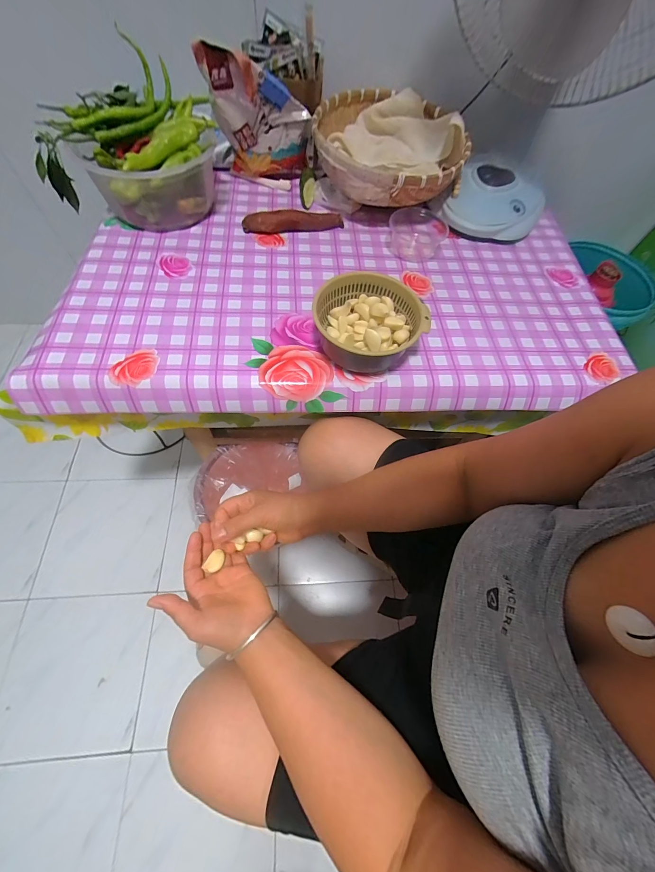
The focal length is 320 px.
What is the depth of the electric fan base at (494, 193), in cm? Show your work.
Endpoints: (461, 174), (540, 218)
Physical size ≈ 18.4 cm
Size in the image = √((540 - 461)² + (218 - 174)²) = 90 px
Distance from the camera = focal length × physical size / size in the image = 320 × 18.4 / 90 = 65.4 cm
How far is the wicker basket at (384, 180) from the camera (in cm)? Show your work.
Endpoints: (314, 148), (472, 148)
Physical size ≈ 30.9 cm
Size in the image = 472 - 314 = 158 px
Distance from the camera = focal length × physical size / size in the image = 320 × 30.9 / 158 = 62.6 cm
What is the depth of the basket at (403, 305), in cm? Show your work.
Endpoints: (314, 322), (431, 322)
Physical size ≈ 17.4 cm
Size in the image = 431 - 314 = 117 px
Distance from the camera = focal length × physical size / size in the image = 320 × 17.4 / 117 = 47.6 cm
